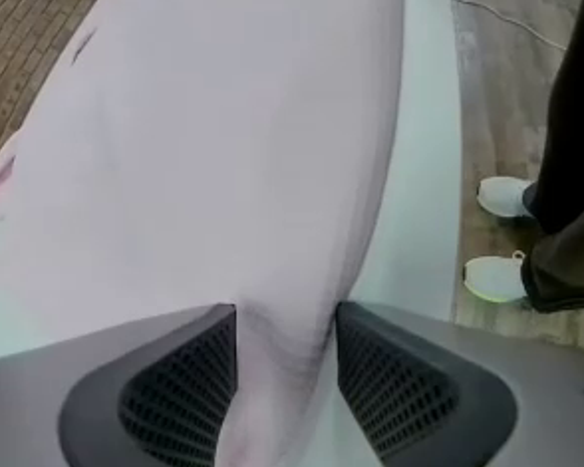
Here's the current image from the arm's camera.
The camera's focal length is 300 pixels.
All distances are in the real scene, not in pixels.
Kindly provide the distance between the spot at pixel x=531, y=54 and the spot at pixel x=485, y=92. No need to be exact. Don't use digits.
Twenty-six centimetres.
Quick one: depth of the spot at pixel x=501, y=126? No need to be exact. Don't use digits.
Eighty centimetres.
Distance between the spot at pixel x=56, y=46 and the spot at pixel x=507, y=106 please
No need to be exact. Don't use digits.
One hundred ninety-one centimetres.
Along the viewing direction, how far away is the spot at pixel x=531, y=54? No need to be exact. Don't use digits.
Seventy-eight centimetres.
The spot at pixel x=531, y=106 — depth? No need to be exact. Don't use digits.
Seventy-six centimetres.
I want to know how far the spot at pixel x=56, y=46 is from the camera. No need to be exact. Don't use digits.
One hundred one centimetres.
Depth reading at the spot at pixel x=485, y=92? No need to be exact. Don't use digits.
Eighty-three centimetres.
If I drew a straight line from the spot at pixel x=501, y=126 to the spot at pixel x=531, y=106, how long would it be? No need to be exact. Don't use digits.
Fourteen centimetres.
